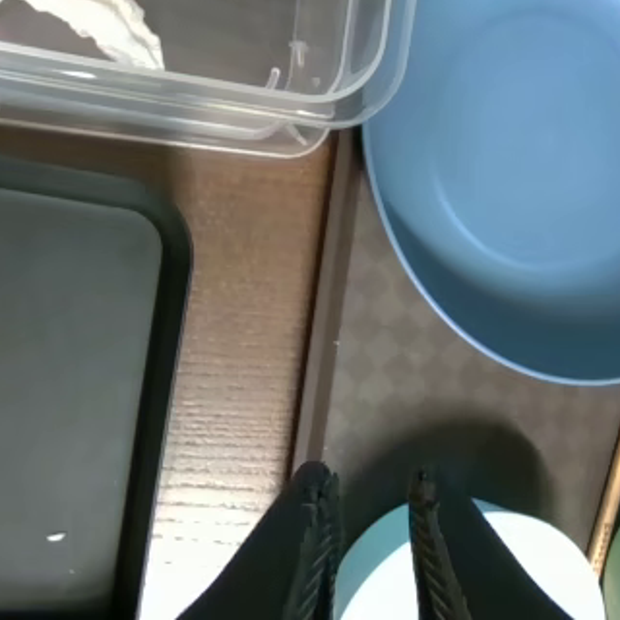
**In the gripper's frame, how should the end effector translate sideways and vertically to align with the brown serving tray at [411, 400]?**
2.0 cm to the right / 10.0 cm down

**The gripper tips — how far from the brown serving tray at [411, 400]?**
around 18.5 cm

